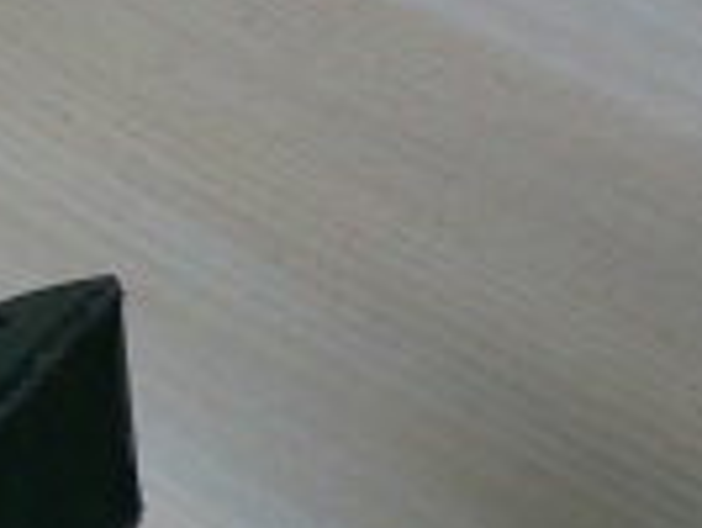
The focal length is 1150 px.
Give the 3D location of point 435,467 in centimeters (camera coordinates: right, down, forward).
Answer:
(1.2, 2.9, 16.1)

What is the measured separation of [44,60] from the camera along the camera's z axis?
185 mm

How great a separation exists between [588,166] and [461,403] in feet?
0.128

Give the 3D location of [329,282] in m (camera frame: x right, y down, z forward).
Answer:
(-0.003, 0.003, 0.169)

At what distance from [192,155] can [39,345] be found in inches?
3.72

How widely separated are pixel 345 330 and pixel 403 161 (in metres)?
0.026

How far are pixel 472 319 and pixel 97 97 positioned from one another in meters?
0.067

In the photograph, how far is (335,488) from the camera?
163 mm

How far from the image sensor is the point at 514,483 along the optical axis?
158 millimetres

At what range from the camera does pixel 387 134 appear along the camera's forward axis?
0.172m

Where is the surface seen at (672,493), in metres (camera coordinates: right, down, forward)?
(0.044, 0.032, 0.154)

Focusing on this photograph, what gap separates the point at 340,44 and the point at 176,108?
2.7cm

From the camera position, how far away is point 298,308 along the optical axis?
16.9cm

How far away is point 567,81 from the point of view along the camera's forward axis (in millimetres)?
168

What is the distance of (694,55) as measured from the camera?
0.542ft

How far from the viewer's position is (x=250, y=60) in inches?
7.02

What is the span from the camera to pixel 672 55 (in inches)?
6.52

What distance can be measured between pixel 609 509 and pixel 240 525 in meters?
0.052
